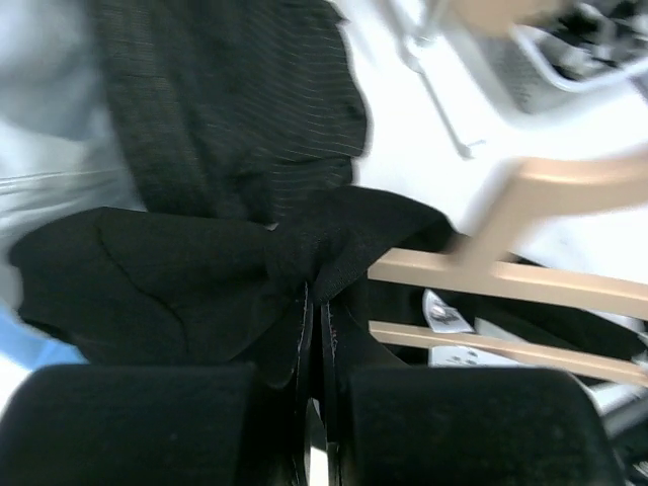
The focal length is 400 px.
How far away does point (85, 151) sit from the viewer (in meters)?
0.243

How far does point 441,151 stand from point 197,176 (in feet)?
1.304

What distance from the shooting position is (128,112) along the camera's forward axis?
0.195 metres

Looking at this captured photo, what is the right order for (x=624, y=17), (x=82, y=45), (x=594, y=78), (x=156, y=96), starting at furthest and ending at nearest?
(x=624, y=17) → (x=594, y=78) → (x=82, y=45) → (x=156, y=96)

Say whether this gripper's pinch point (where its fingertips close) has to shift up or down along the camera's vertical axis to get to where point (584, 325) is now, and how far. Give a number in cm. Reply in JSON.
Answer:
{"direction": "down", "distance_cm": 7.0}

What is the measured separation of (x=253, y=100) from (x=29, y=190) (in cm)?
29.5

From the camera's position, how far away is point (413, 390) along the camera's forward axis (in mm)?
39

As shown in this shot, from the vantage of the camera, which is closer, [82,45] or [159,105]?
[159,105]

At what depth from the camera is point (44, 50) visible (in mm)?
229

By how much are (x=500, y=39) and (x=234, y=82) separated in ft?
1.220

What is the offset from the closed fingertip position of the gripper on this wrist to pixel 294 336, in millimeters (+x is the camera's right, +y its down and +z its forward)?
(-6, 2, -54)

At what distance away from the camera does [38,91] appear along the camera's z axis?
233 millimetres

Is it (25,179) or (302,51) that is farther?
(302,51)

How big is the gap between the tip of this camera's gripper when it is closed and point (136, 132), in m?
0.136

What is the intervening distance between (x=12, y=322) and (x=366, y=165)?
40.7 centimetres

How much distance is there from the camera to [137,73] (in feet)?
0.593

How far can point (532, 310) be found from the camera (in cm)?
45.1

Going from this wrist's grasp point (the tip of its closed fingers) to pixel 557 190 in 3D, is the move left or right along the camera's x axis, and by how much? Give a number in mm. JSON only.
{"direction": "right", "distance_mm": 58}

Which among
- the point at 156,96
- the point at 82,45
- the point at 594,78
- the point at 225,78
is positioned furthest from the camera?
the point at 594,78

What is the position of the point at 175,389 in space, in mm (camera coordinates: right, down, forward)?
(-13, 12, 33)

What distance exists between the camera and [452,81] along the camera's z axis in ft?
1.800

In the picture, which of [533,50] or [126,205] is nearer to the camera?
[126,205]

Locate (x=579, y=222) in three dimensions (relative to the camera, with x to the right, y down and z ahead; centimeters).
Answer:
(33.3, -3.2, 51.3)

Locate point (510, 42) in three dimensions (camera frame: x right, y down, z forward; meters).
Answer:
(0.241, -0.266, 0.508)

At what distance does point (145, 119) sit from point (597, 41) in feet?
1.755

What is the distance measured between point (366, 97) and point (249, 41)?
18.0 cm

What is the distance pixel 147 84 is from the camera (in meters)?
0.185
